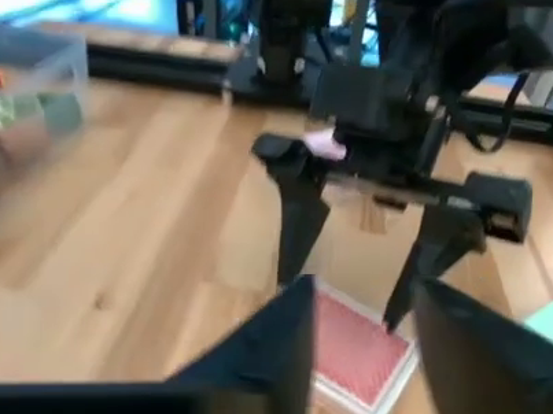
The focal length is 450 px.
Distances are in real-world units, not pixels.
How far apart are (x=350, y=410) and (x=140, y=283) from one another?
0.539 feet

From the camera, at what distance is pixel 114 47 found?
0.616 m

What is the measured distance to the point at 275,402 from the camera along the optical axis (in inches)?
2.36

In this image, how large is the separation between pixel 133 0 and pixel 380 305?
4028mm

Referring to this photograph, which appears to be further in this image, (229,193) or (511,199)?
(229,193)

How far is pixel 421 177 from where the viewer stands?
26.0 cm

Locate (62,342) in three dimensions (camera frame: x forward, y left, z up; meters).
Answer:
(0.273, 0.124, -0.079)

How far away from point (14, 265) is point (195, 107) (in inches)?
10.59

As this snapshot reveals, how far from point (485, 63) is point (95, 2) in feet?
12.999

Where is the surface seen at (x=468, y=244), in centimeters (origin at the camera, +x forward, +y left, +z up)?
(24.5, -11.1, -2.2)

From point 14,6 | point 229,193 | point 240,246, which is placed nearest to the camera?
point 240,246

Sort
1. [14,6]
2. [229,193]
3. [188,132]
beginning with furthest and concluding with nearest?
[14,6]
[188,132]
[229,193]

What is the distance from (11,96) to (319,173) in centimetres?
24.6

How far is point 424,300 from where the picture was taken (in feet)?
0.302

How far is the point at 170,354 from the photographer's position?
10.55 inches

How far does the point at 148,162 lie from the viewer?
1.405ft

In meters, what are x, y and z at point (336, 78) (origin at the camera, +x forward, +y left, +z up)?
(0.233, -0.032, 0.067)

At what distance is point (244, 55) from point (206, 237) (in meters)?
0.325

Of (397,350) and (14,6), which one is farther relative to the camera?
(14,6)

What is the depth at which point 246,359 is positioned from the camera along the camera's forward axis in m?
0.064

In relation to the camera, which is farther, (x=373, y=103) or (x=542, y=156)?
(x=542, y=156)

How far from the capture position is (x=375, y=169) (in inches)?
10.53

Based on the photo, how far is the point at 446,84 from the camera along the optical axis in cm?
26.1
